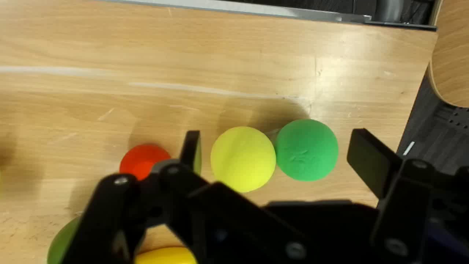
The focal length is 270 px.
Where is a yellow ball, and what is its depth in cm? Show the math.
Position in the image: (243, 159)
Edge pixels: (214, 142), (272, 174)
Apparent span = sqrt((272 - 214)^2 + (174 - 142)^2) = 66 px
Actual span: about 6.1 cm
Depth = focal length * actual span / apparent span = 270 * 6.1 / 66 = 25.0 cm
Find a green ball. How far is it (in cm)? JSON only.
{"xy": [307, 150], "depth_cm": 23.8}
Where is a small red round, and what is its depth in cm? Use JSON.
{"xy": [143, 159], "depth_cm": 23.4}
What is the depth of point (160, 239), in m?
0.296
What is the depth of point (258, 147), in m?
0.237
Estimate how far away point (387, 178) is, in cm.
11.7
